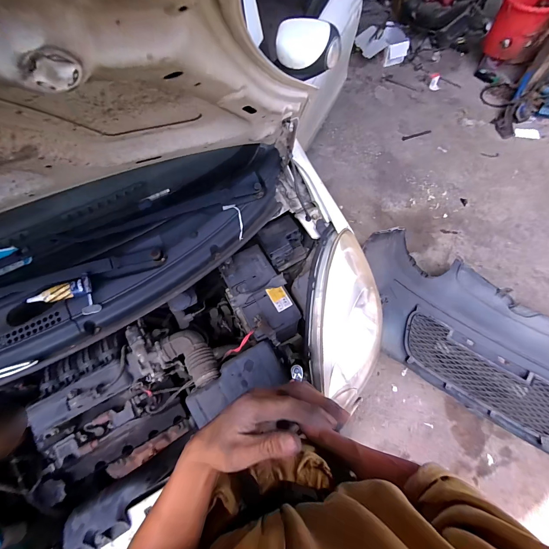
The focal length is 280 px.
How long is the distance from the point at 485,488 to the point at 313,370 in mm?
1240

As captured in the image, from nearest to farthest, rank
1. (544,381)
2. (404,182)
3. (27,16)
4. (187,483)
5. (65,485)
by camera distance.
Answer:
1. (27,16)
2. (187,483)
3. (65,485)
4. (544,381)
5. (404,182)

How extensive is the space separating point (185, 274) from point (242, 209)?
8.27 inches

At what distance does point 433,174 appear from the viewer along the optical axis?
7.040 feet

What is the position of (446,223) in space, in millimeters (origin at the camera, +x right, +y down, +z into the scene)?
(1183, -349, 1919)

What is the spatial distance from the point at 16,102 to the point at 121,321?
47.1cm

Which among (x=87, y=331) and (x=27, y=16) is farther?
(x=87, y=331)

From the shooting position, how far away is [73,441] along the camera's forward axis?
27.54 inches

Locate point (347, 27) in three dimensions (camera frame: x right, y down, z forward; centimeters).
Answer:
(37.5, -127.4, 143.7)

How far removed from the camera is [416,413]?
136.6cm

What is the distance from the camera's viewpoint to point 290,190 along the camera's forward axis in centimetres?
79.3

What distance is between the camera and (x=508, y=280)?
1725 mm

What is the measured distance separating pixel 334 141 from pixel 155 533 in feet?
8.42

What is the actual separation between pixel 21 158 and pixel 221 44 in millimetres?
228

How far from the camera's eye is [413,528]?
0.816ft

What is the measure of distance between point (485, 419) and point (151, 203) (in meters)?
1.70

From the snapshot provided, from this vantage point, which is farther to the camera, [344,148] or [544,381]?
[344,148]

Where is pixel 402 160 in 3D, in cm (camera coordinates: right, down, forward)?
(102.4, -91.6, 223.0)

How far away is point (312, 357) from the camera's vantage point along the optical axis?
2.128ft

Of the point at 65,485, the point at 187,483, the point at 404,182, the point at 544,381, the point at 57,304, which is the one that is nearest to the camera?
the point at 187,483

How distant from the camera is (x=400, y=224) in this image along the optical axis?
1.96 metres

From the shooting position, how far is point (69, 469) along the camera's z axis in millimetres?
696
